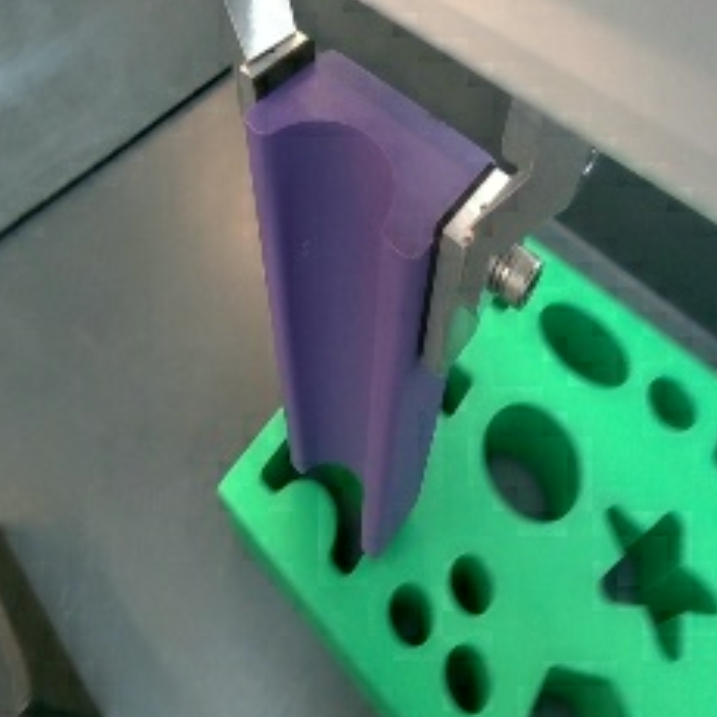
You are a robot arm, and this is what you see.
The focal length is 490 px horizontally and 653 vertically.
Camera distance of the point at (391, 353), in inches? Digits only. 4.9
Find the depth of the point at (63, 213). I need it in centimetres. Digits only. 38.8
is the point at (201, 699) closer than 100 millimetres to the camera No.
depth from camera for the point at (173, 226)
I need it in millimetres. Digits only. 387
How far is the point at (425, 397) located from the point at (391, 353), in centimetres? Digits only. 3.3
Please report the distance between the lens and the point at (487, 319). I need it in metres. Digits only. 0.300
